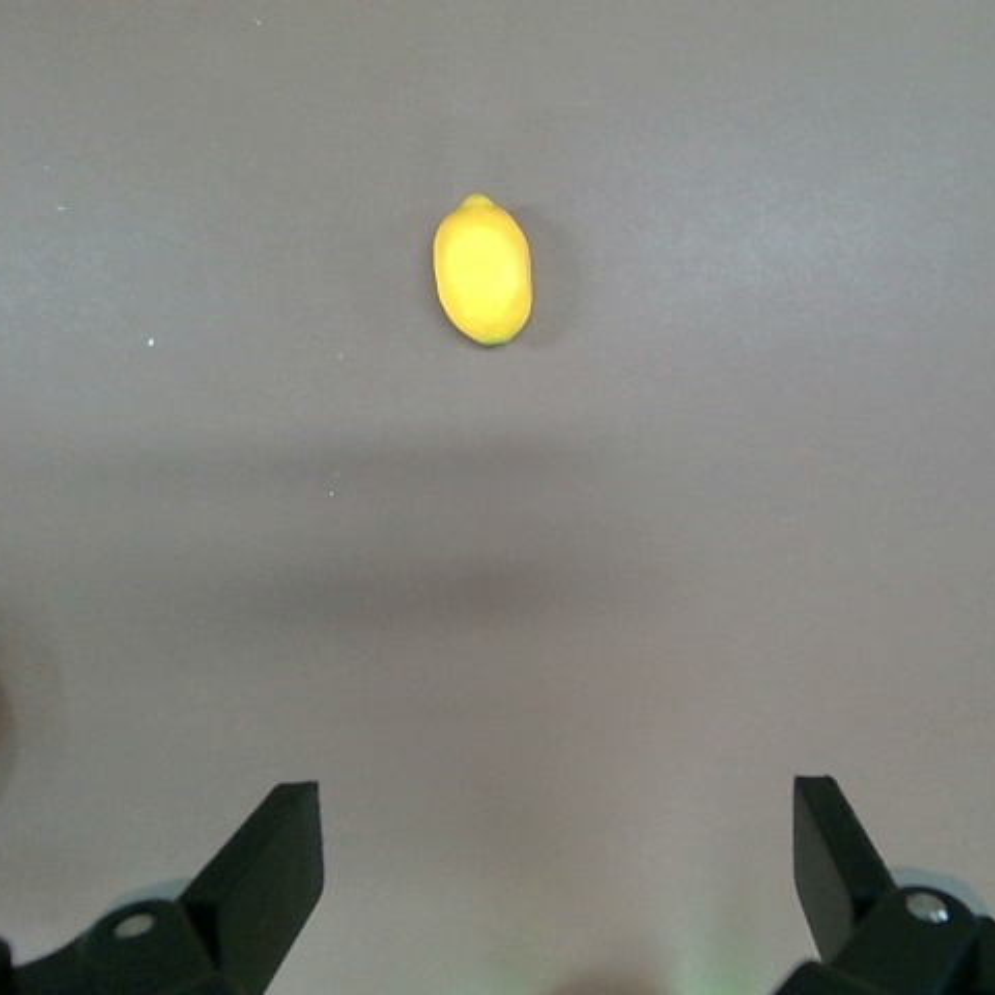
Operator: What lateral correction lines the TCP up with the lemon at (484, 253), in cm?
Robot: left 6 centimeters
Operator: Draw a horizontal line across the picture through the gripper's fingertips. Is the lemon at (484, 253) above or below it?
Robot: above
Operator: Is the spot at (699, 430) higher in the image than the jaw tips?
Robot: yes
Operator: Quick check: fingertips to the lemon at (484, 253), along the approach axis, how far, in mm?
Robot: 335 millimeters
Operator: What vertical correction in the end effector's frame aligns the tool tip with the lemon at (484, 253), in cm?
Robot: up 17 centimeters
